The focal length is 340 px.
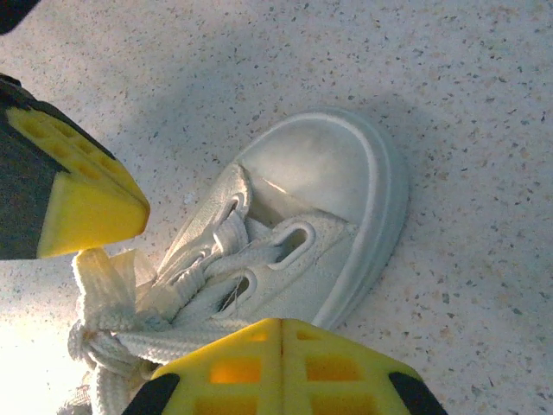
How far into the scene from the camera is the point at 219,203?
167 millimetres

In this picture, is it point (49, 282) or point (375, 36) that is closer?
point (375, 36)

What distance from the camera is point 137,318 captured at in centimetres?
11.7

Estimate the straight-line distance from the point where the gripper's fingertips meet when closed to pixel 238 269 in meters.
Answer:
0.052

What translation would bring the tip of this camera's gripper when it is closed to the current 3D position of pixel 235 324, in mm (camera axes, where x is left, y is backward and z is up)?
(18, -41, -10)

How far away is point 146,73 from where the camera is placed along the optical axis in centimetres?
27.8

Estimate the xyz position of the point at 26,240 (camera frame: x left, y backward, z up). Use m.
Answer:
(0.092, -0.122, -0.011)

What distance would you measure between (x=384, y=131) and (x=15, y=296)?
31.9 centimetres

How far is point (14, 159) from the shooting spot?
114 mm

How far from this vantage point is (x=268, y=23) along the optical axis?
0.781 ft

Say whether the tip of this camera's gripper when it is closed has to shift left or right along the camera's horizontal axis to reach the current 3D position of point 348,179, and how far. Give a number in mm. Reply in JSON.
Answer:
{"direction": "right", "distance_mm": 28}

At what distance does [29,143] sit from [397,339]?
0.174 meters

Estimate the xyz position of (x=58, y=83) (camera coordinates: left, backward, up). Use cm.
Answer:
(21.5, -32.7, 12.5)

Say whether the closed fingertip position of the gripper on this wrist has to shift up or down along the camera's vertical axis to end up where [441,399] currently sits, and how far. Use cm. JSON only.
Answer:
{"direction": "down", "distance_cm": 5.1}

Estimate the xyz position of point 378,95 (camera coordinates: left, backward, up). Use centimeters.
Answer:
(-5.8, -19.4, 6.6)

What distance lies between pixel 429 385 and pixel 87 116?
323mm

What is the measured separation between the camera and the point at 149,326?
119mm

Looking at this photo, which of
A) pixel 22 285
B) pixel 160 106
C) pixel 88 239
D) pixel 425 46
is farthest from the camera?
pixel 22 285

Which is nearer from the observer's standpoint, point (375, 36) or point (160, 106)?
point (375, 36)

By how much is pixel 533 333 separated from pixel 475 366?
0.028 meters

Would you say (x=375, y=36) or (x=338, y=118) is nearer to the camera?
(x=338, y=118)

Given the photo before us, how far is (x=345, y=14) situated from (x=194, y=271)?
7.29 inches

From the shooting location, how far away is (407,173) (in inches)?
6.90

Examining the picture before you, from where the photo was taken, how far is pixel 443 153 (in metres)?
0.173

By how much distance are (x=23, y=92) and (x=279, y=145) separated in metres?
0.121

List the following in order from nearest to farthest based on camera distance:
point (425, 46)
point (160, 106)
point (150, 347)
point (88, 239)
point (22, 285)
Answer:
1. point (150, 347)
2. point (88, 239)
3. point (425, 46)
4. point (160, 106)
5. point (22, 285)

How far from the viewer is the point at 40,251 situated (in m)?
0.124
